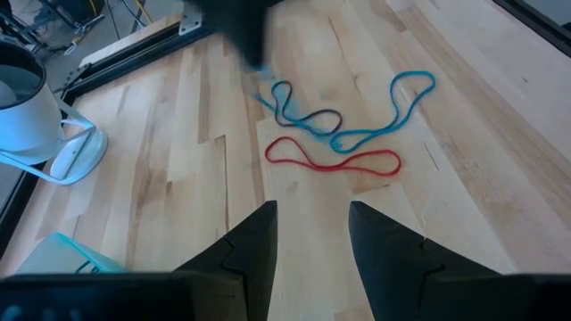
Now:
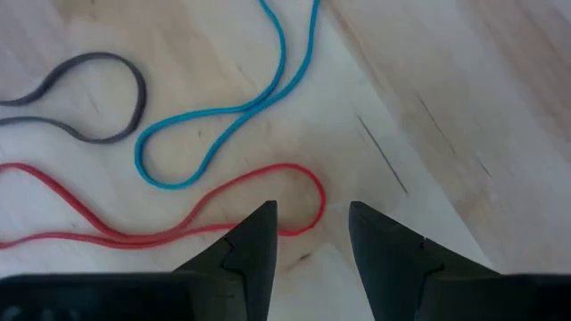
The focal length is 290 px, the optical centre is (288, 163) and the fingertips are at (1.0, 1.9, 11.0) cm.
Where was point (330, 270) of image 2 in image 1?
[396, 193]
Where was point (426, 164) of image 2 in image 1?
[449, 161]
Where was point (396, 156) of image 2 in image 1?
[436, 156]
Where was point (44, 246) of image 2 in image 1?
[287, 165]
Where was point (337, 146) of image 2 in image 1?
[410, 149]
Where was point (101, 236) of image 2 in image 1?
[308, 164]
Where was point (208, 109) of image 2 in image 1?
[361, 130]
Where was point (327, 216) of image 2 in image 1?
[400, 172]
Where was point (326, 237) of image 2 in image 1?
[398, 179]
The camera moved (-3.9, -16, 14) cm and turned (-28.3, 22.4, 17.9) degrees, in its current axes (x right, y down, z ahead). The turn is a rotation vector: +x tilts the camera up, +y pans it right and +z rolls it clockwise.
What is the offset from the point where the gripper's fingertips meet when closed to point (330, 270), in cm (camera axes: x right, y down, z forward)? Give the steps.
Same point in image 1: (396, 193)
Lens distortion: small
Without the rotation = (396, 193) rotated by (28.3, -22.4, -17.9) degrees = (262, 28)
Shift in y = 28 - 270 = -242 px
Pixels from centre = 28 - 163 = -135 px
Depth = (focal length * move down - pixels from centre * move ahead) / shift = (290 * (-16) - (-135) * 14) / (-242) = (-4640 - (-1890)) / (-242) = -2750 / (-242) = 11.4 cm
Right of the camera = (x - centre x) * depth / focal length = (330 - 288) * 11.4 / 290 = 1.7 cm
Down from the camera = (y - centre y) * depth / focal length = (270 - 163) * 11.4 / 290 = 4.2 cm
From the fingertips = (right, down, depth) - fingertips = (1.7, 4.2, 11.4) - (1.0, 1.9, 11.0) = (0.7, 2.3, 0.4) cm
If I closed now, would that point be between the fingertips? no
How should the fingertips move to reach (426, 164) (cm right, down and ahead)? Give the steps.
Same point in image 1: (449, 161)
Lens distortion: small
Without the rotation = (449, 161) rotated by (28.3, -22.4, -17.9) degrees = (304, -21)
Shift in y = -21 - 164 = -185 px
Pixels from centre = -21 - 163 = -184 px
Depth = (focal length * move down - pixels from centre * move ahead) / shift = (290 * (-16) - (-184) * 14) / (-185) = (-4640 - (-2576)) / (-185) = -2064 / (-185) = 11.2 cm
Right of the camera = (x - centre x) * depth / focal length = (426 - 288) * 11.2 / 290 = 5.3 cm
Down from the camera = (y - centre y) * depth / focal length = (164 - 163) * 11.2 / 290 = 0.0 cm
From the fingertips = (right, down, depth) - fingertips = (5.3, 0.0, 11.2) - (1.0, 1.9, 11.0) = (4.3, -1.9, 0.2) cm
If I closed now, would that point be between the fingertips? maybe
